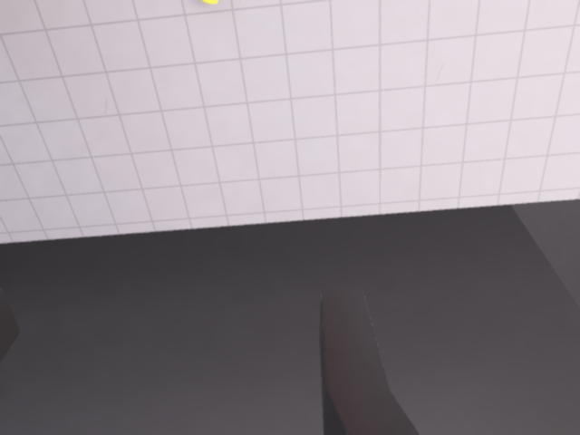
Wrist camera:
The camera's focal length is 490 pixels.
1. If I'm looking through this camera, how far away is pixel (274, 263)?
In this image, the depth of pixel (274, 263) is roughly 45.2 cm.
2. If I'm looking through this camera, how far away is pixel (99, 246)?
In this image, the depth of pixel (99, 246) is roughly 50.4 cm.
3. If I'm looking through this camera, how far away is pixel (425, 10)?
In this image, the depth of pixel (425, 10) is roughly 24.4 cm.
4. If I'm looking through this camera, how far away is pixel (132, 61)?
In this image, the depth of pixel (132, 61) is roughly 26.0 cm.
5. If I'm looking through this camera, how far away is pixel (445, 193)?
In this image, the depth of pixel (445, 193) is roughly 30.3 cm.
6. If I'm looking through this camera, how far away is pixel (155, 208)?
In this image, the depth of pixel (155, 208) is roughly 31.2 cm.
